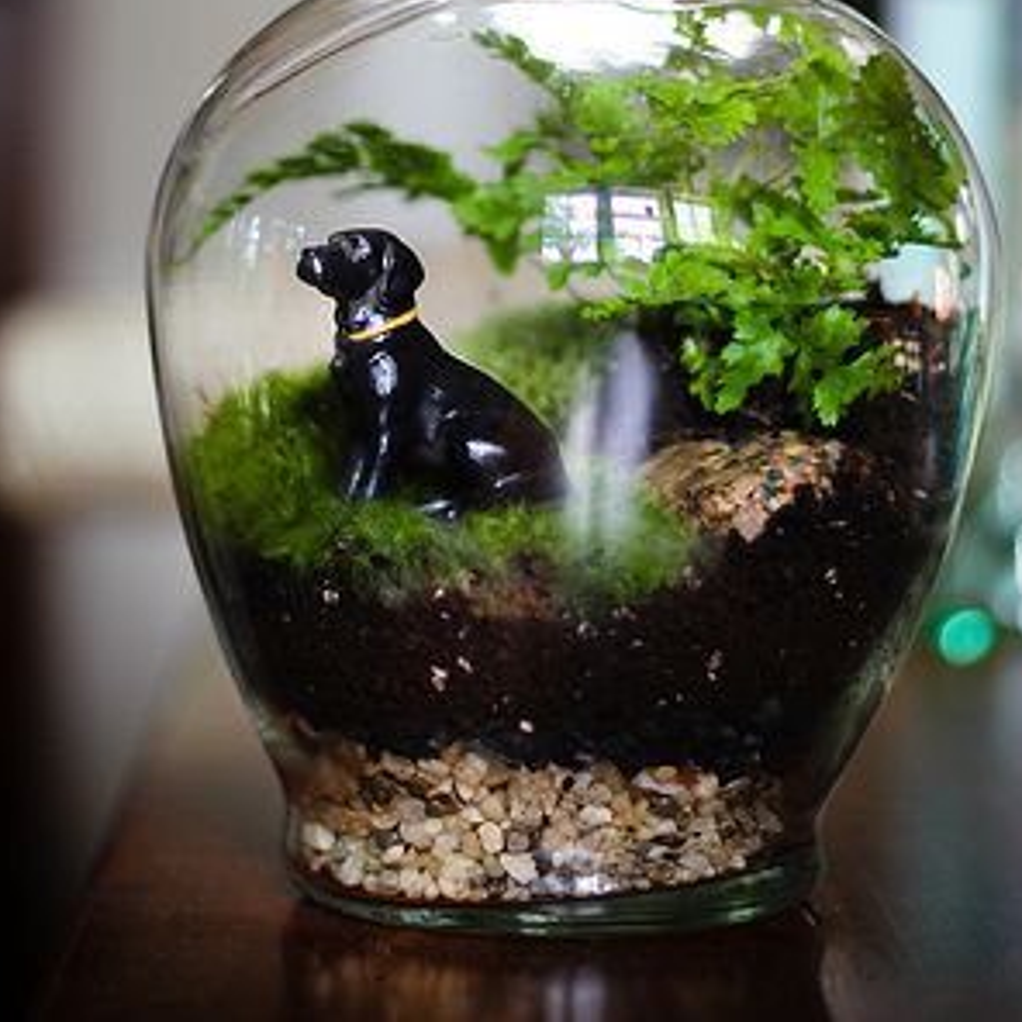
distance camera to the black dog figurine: 81 cm
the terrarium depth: 83 cm
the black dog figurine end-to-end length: 6 cm
